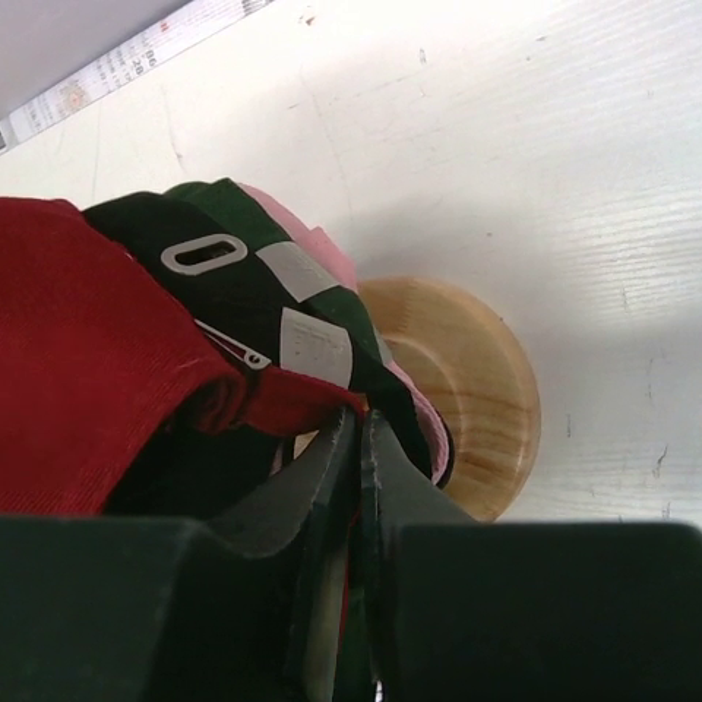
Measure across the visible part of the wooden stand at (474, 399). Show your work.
Physical span ≈ 12.7 cm
Opposite edges: (421, 278), (516, 493)
Span in the image = √((516 - 421)² + (493 - 278)²) = 235 px
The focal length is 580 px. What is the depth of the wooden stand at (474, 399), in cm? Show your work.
Distance from the camera = focal length · physical span / span in the image = 580 · 12.7 / 235 = 31.3 cm
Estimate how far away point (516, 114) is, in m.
0.29
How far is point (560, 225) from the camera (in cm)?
28.3
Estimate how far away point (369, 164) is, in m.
0.33
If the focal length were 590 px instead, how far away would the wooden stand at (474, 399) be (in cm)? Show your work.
Distance from the camera = focal length · physical span / span in the image = 590 · 12.7 / 235 = 31.9 cm
